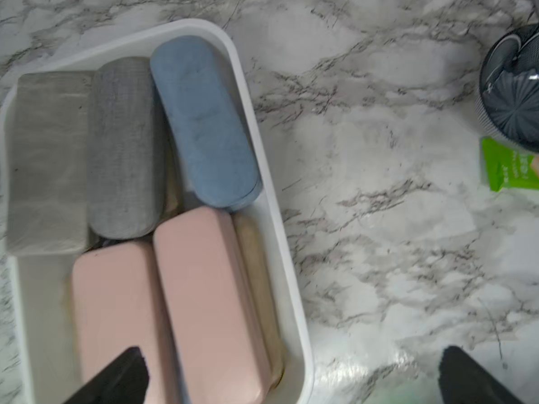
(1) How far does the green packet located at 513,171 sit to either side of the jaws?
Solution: Probably 216 millimetres to the right.
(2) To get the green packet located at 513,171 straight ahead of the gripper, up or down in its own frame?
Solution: It's down.
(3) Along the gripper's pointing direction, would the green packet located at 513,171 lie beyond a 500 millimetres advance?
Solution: No
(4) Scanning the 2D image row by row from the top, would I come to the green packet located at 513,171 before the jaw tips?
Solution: Yes.
